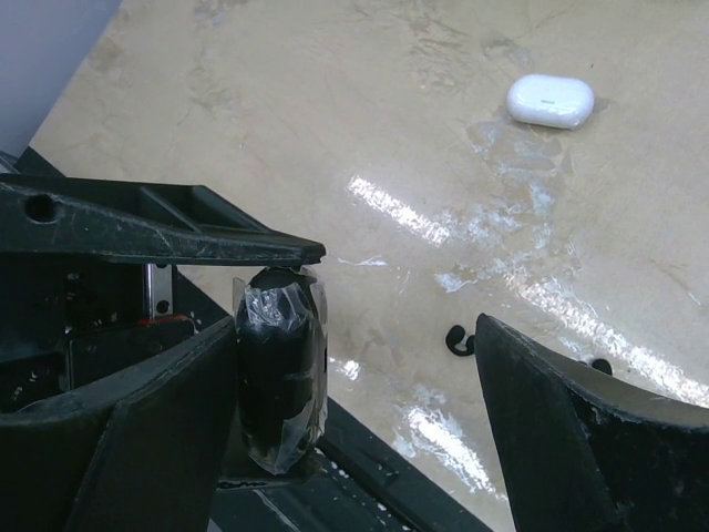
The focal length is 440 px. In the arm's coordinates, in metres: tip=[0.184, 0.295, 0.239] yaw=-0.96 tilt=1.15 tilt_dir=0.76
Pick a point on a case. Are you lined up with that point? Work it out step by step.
Case: at (551, 101)
Going straight down, the gripper lands at: (444, 358)
Gap right in the image ~ 0.097 m
Gap up in the image ~ 0.198 m
Image right, in the arm's axes = (cos(yaw), sin(yaw)) = (cos(-0.96), sin(-0.96)) = (0.574, -0.819)
Image up, in the arm's axes = (-sin(yaw), cos(yaw)) = (0.819, 0.574)
Move = gap right * image right + gap up * image up = 0.097 * (0.574, -0.819) + 0.198 * (0.819, 0.574) = (0.218, 0.034) m
Goal = tip + move = (0.184, 0.295) + (0.218, 0.034) = (0.402, 0.329) m
Length of the move = sqrt(0.218**2 + 0.034**2) = 0.221 m
Lined up (within 0.02 m)? 0.221 >= 0.02, so no
